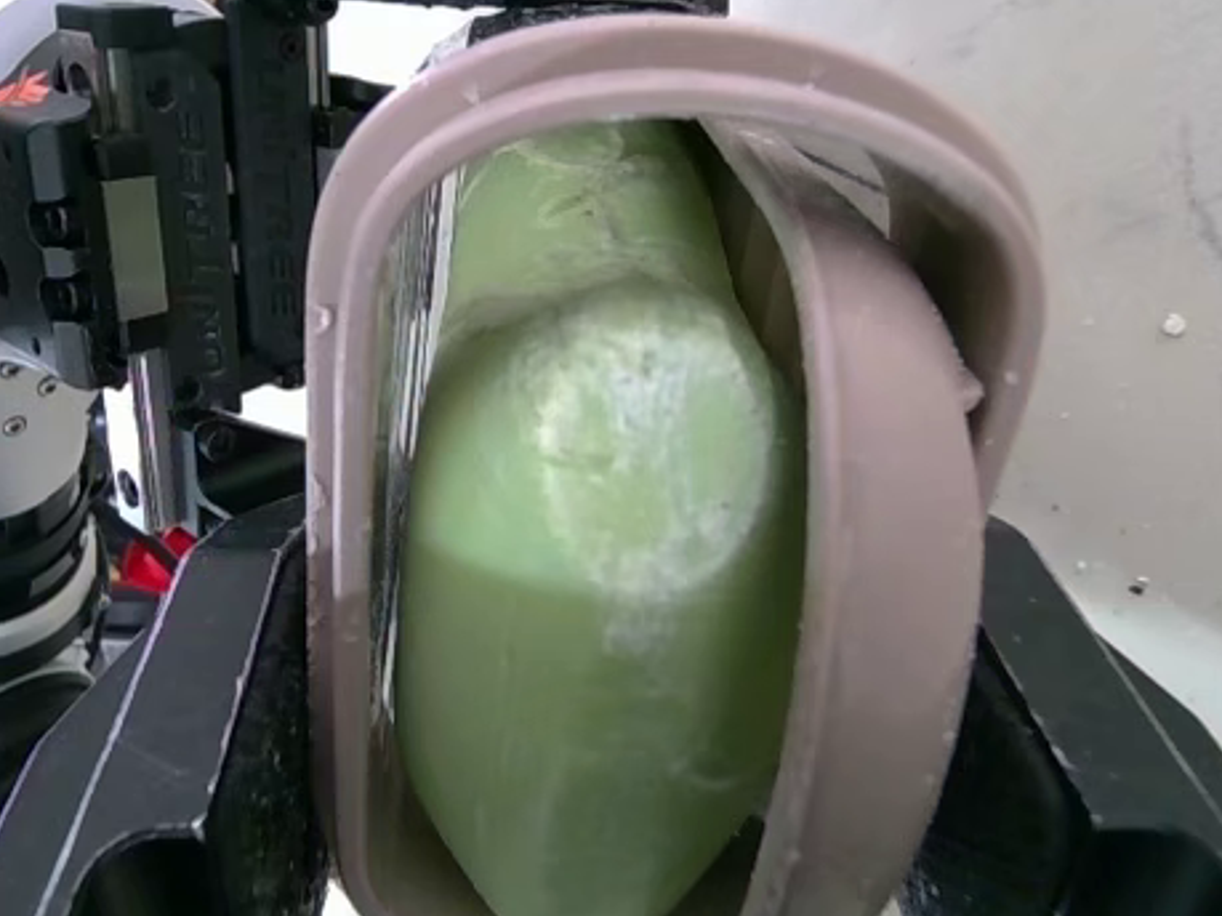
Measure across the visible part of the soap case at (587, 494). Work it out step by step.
True size ≈ 3.9 cm
Opposite edges: (309, 438), (980, 574)
Size in pixels = √((980 − 309)² + (574 − 438)²) = 685 px
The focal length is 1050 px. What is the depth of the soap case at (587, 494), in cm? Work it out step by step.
Distance = focal length × true size / size in pixels = 1050 × 3.9 / 685 = 6.0 cm
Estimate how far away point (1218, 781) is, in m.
0.060
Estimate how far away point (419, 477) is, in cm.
6.6
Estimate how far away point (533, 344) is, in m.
0.062
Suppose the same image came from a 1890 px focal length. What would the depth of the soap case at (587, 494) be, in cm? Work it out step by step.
Distance = focal length × true size / size in pixels = 1890 × 3.9 / 685 = 10.8 cm
